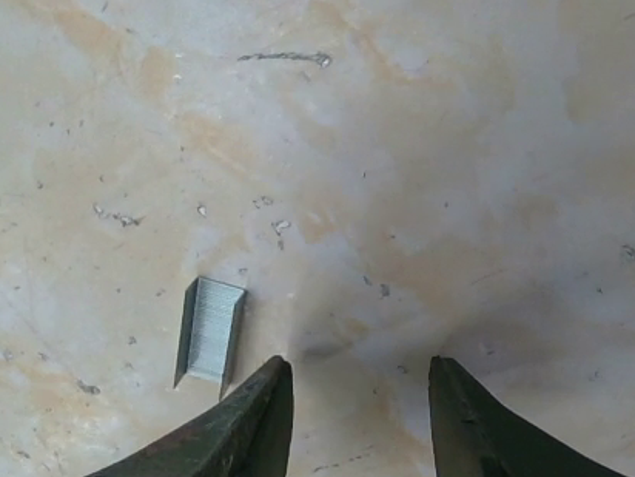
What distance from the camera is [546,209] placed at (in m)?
0.127

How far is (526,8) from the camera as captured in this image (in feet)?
0.378

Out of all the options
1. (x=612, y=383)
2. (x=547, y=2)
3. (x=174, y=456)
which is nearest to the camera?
(x=174, y=456)

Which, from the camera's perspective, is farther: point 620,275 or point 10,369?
point 10,369

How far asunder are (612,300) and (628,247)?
13 millimetres

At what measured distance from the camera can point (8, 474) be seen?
0.191 m

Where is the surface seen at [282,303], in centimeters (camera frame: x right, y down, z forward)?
(-0.8, 1.6, 14.9)

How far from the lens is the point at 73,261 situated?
0.158 m

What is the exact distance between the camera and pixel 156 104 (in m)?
0.138

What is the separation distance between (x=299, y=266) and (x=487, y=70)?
0.198 feet

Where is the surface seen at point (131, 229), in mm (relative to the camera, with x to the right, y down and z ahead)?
(-44, -2, 151)

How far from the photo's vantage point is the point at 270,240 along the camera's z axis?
14.4cm

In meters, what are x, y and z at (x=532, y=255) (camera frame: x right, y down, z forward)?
(0.048, 0.004, 0.132)

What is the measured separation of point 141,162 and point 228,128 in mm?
23

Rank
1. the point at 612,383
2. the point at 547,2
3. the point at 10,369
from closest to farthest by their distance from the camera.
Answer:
the point at 547,2 < the point at 612,383 < the point at 10,369

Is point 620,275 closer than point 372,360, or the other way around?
point 620,275

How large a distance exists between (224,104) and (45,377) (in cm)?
9.6

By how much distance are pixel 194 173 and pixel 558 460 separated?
0.099 m

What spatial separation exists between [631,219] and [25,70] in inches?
5.35

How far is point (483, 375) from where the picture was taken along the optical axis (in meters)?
0.145

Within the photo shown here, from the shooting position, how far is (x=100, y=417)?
0.175m

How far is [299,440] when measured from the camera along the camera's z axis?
0.538 feet

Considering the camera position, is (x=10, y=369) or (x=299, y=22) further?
(x=10, y=369)
